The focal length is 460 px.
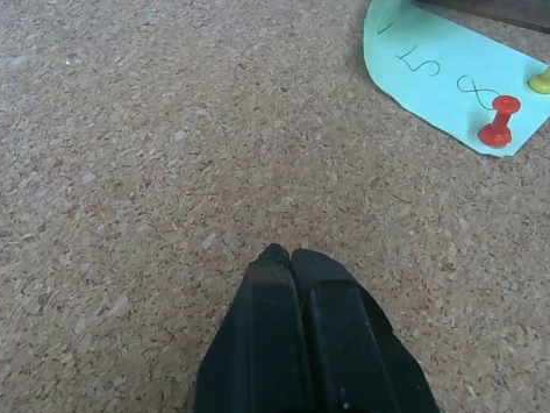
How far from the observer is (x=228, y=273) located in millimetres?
104

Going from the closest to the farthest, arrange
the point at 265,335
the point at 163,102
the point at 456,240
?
the point at 265,335 < the point at 456,240 < the point at 163,102

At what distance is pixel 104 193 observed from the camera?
0.115 metres

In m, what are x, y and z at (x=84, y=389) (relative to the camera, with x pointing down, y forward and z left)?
(0.036, 0.087, 0.038)

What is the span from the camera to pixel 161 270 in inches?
4.07

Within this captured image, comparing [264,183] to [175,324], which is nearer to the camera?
[175,324]

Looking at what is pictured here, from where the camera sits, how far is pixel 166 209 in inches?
4.47

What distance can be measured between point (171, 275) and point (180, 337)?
15mm

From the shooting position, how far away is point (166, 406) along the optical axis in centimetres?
8.6

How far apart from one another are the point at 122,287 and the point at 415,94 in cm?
10.3

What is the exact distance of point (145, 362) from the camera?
0.298 feet

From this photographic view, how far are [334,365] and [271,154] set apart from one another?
0.250 ft

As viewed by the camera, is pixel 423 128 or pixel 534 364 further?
pixel 423 128

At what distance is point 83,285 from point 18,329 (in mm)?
16

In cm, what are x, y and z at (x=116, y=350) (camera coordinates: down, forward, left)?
(3.0, 9.2, 3.3)

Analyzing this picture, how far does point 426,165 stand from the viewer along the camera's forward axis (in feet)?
0.421

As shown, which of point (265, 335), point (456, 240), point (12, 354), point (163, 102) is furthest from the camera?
point (163, 102)

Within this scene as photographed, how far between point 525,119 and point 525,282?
0.187 ft

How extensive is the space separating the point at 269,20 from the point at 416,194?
85 mm

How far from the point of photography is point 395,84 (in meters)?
0.147

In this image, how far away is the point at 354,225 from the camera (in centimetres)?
11.5

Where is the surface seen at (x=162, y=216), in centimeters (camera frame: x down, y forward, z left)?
(0.3, 11.2, 2.8)

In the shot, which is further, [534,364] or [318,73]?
[318,73]
